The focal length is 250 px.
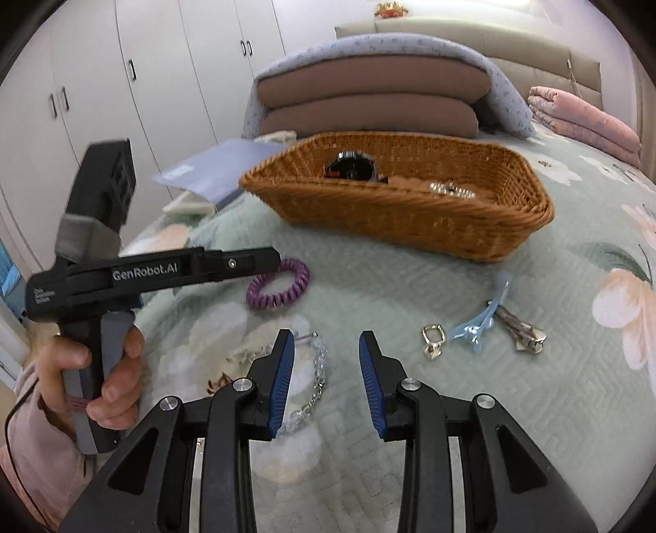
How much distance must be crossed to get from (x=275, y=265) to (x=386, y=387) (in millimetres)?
123

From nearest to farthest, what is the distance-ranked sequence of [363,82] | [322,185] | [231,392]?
[231,392] < [322,185] < [363,82]

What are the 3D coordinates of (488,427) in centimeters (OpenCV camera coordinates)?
(4.8, 4.5, 5.3)

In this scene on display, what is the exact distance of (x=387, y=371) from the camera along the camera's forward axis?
0.09m

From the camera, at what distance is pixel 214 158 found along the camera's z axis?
43.5 cm

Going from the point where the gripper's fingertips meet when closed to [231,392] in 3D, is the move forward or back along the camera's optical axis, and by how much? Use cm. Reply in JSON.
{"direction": "back", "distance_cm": 5.7}

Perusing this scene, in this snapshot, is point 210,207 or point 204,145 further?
point 204,145

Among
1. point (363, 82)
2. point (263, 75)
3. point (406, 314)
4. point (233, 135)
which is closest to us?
point (406, 314)

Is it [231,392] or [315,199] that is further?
[315,199]

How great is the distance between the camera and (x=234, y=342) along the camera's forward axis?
170 millimetres

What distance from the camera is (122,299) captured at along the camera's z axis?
0.379ft

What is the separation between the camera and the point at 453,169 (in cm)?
26.6

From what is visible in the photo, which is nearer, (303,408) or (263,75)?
(303,408)

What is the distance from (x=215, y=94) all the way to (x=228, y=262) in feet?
4.94

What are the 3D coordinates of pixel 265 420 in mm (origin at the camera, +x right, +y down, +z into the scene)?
(-18, 44, 64)

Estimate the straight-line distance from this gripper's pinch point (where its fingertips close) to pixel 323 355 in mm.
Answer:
27

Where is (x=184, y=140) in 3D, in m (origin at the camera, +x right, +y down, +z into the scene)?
(-0.733, -0.688, 1.015)

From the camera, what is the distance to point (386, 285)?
0.18 meters

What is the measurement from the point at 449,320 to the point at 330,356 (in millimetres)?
81

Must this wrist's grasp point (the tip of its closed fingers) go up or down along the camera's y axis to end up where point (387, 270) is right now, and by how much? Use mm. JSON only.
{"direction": "up", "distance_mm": 39}

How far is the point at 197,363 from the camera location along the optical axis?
16.0 centimetres

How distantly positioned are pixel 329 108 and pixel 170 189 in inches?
35.88

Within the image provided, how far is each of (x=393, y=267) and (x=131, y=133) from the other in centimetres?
123.8

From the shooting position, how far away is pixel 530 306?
0.14 metres

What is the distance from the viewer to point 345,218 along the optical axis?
0.22 metres

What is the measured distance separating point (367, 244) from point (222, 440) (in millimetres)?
195

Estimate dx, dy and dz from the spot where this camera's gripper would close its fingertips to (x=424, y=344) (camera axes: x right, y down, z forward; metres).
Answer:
(0.059, 0.007, 0.014)
